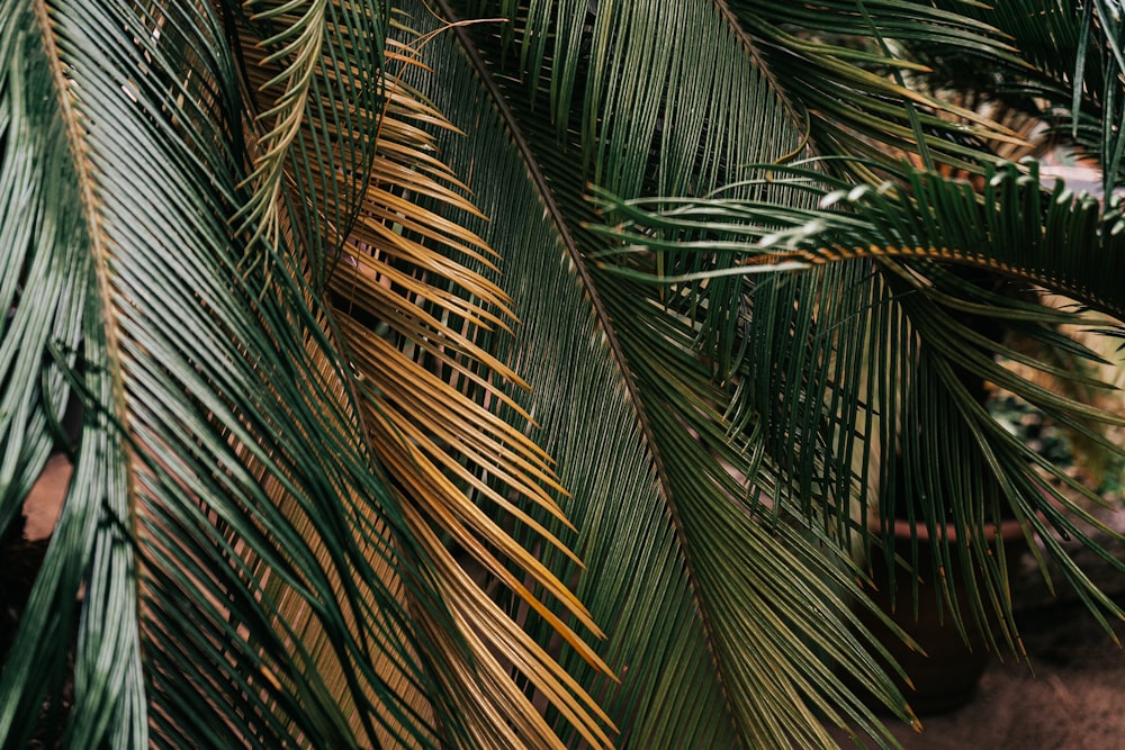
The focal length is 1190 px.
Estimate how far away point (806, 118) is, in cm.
119.0
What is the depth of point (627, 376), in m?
1.220
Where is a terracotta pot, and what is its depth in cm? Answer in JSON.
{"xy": [932, 624], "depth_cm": 187.2}
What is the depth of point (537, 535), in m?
1.225
